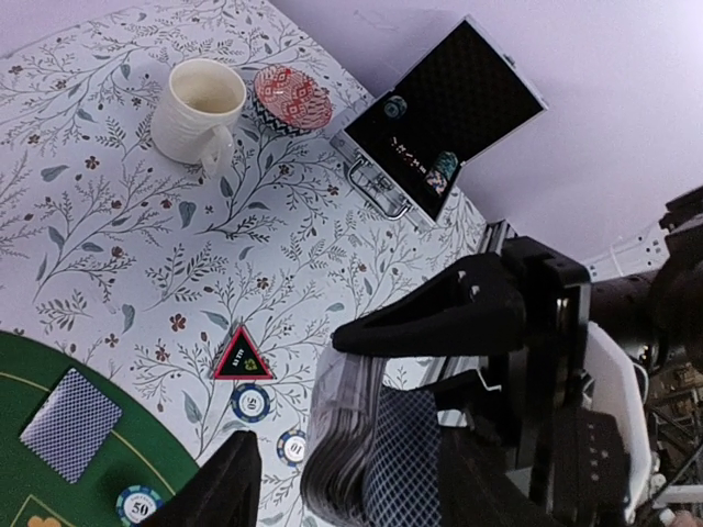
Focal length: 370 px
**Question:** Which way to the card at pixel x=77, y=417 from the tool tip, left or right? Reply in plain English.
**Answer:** The lateral correction needed for the card at pixel x=77, y=417 is to the left.

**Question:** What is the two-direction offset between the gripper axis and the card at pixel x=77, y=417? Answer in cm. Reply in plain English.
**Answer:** The alignment correction needed for the card at pixel x=77, y=417 in the tool frame is 23.4cm left and 14.1cm down.

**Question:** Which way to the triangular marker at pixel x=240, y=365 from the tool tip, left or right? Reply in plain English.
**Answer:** The lateral correction needed for the triangular marker at pixel x=240, y=365 is to the left.

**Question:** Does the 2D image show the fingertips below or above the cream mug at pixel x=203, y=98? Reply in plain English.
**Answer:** In the 2D image, the fingertips are below the cream mug at pixel x=203, y=98.

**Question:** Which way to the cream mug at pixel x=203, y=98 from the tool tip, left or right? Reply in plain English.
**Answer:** The lateral correction needed for the cream mug at pixel x=203, y=98 is to the left.

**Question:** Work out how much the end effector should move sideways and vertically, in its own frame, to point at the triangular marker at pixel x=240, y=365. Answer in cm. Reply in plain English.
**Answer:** The in-plane displacement from the gripper axis to the triangular marker at pixel x=240, y=365 amounts to 10.9cm left and 15.8cm down.

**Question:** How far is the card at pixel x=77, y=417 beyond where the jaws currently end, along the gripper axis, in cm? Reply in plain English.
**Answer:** The approach-axis offset between the TCP and the card at pixel x=77, y=417 is 9.8cm.

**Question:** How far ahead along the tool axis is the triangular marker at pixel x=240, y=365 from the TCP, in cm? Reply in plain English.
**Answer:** In the pointing direction, the distance still to close between the jaws and the triangular marker at pixel x=240, y=365 is 20.8cm.

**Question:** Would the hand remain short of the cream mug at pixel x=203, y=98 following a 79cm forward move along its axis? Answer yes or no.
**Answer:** no

